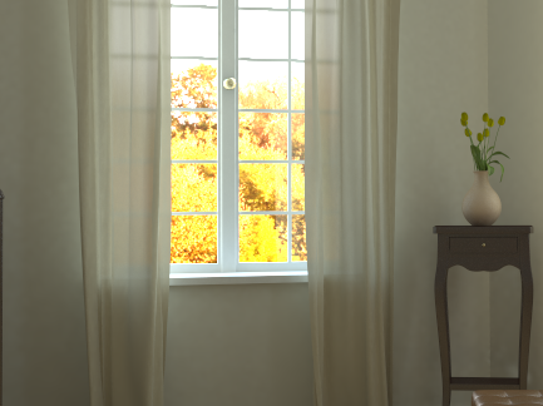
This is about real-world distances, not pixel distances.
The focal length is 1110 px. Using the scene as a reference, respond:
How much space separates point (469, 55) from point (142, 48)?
1831 mm

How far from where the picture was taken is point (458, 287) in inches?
243

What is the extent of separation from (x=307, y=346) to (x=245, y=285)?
0.48 metres

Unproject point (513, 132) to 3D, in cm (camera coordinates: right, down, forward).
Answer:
(135, -40, 612)

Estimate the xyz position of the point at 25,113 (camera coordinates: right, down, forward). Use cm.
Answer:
(-125, -46, 583)

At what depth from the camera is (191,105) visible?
20.6ft

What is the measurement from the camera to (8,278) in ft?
19.1

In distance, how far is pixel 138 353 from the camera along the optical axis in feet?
18.6

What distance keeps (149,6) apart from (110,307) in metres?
1.54

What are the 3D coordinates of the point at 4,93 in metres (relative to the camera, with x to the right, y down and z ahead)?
(-1.35, -0.56, 5.81)

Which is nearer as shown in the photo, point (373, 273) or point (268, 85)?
point (373, 273)

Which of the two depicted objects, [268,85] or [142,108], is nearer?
[142,108]

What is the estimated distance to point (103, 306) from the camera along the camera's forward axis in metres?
5.75

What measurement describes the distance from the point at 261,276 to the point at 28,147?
54.0 inches

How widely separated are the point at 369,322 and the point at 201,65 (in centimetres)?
172

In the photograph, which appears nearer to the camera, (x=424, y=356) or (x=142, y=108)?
(x=142, y=108)

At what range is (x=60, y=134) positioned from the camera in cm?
585

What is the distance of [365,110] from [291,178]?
2.29ft

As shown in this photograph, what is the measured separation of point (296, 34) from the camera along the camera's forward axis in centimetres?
636

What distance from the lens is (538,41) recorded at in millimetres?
6024

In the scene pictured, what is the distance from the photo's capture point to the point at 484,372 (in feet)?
20.4
